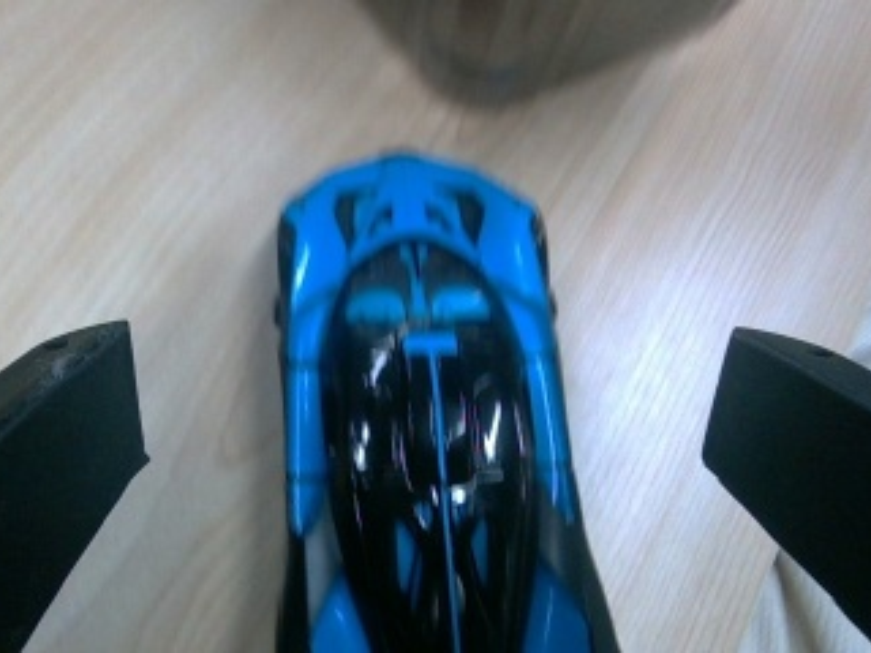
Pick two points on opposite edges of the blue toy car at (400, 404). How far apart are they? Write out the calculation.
Physical span ≈ 6.2 cm
Endpoints: (287, 405), (562, 403)
Span in pixels = √((562 - 287)² + (405 - 403)²) = 275 px
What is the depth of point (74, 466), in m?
0.08
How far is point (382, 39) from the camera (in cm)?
19.8
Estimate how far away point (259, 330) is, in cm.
16.1
